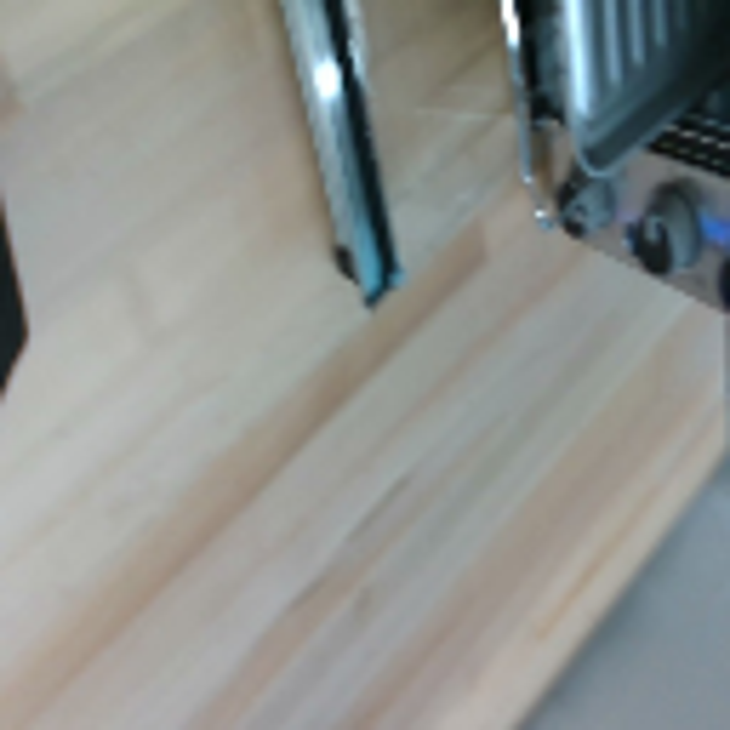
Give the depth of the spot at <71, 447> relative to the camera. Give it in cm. 39.2
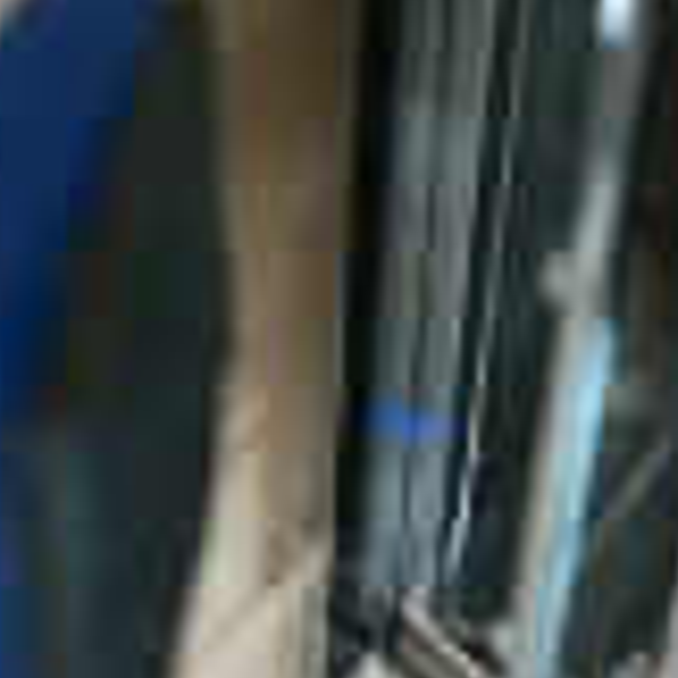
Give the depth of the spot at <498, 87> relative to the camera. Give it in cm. 20.2
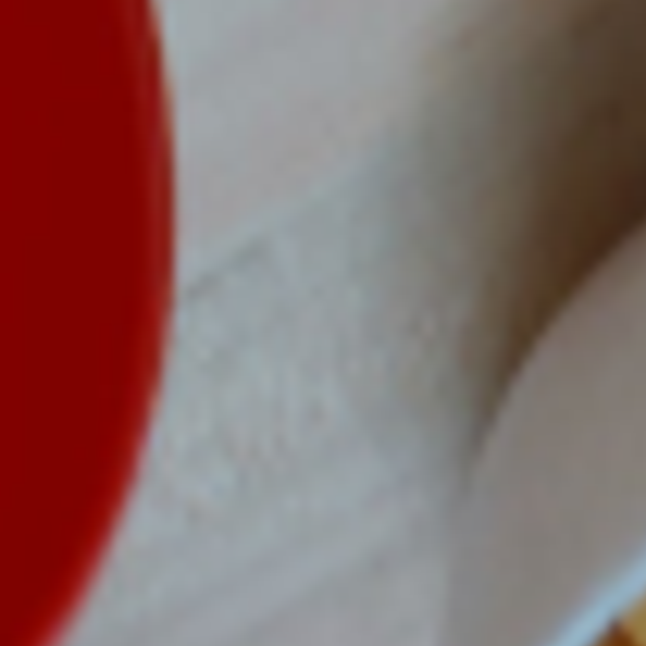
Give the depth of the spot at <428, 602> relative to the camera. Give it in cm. 22.8
